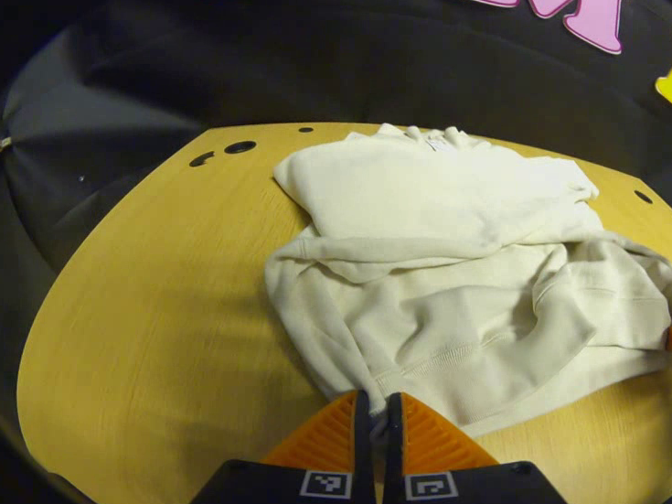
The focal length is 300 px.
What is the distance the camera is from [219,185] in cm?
36.0

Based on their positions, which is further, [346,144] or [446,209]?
[346,144]

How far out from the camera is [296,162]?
31.5 cm

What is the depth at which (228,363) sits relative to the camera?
0.175m

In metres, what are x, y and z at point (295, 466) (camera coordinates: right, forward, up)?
(-0.018, 0.073, -0.081)

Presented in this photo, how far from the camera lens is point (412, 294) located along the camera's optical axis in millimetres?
198

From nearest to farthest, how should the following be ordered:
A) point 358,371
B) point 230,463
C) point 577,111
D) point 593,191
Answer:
point 230,463 → point 358,371 → point 593,191 → point 577,111

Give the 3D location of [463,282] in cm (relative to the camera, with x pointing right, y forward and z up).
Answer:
(9.4, 20.2, -2.5)

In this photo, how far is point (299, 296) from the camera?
197 mm

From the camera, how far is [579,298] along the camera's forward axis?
159 millimetres

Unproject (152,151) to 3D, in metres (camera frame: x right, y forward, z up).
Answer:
(-0.400, 0.500, 0.244)

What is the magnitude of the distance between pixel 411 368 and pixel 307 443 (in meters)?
0.085

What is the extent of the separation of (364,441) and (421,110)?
546 millimetres

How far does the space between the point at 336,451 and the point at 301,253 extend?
0.507ft

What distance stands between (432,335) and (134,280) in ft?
0.884

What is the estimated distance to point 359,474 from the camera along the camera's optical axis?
0.067 meters

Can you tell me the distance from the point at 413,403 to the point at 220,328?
146mm

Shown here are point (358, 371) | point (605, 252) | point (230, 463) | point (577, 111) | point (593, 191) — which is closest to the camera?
point (230, 463)

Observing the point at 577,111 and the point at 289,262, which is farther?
the point at 577,111

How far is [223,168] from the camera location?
39.6cm

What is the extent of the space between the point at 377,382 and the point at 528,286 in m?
0.146

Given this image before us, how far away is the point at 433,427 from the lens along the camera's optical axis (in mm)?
94
